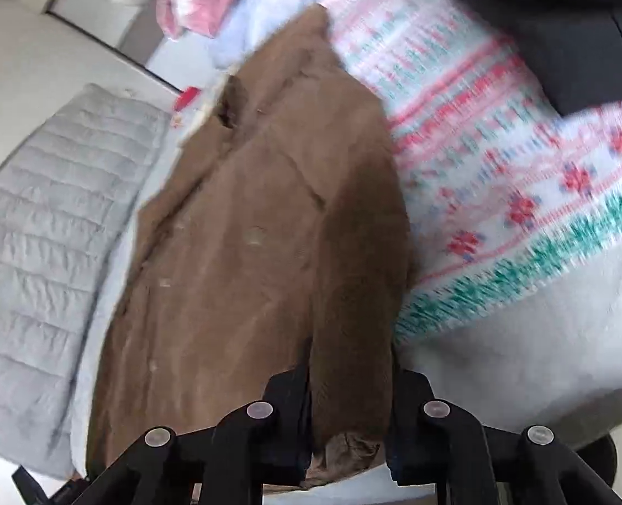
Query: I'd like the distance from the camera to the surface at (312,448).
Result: 73 millimetres.
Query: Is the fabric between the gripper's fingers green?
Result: No, it's brown.
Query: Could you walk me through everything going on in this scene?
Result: A black gripper is closed around the end of a brown garment that is spread out on a pale surface. To the right is a white cloth patterned with red or pink flowers and green bands, and to the left is a grey quilted item. More pink and pale fabric can be seen near the top.
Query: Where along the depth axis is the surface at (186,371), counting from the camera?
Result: 223 millimetres.
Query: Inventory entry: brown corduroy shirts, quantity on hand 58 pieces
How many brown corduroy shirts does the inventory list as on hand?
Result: 58 pieces
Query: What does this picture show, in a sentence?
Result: It shows a black gripper holding part of a brown garment laid out on a pale surface, with a patterned cloth beside it.
